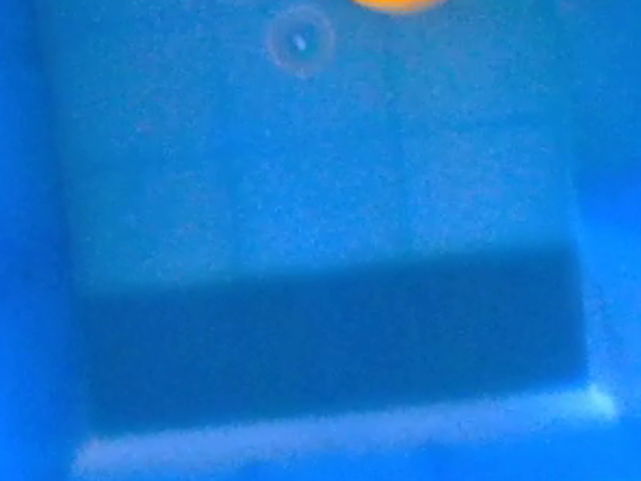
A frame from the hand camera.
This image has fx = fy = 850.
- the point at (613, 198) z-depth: 0.183 m
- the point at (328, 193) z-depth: 0.209 m
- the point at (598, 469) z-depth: 0.169 m
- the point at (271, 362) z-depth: 0.212 m
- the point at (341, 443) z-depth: 0.204 m
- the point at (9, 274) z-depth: 0.174 m
